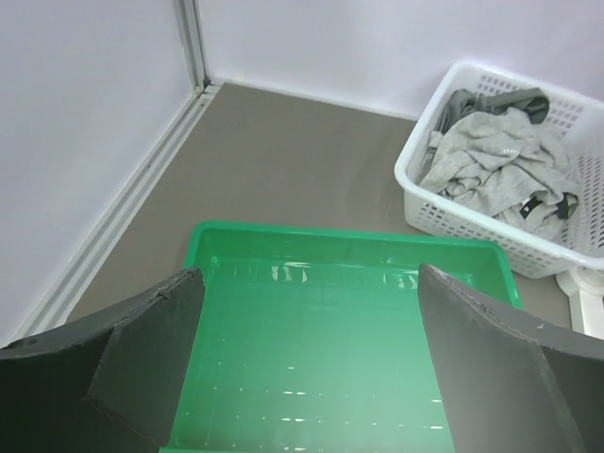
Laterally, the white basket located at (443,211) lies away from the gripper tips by 6 in right.
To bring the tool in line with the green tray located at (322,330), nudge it right.
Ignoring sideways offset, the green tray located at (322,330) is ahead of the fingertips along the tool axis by 4 in.
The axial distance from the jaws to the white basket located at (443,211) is 9 in.
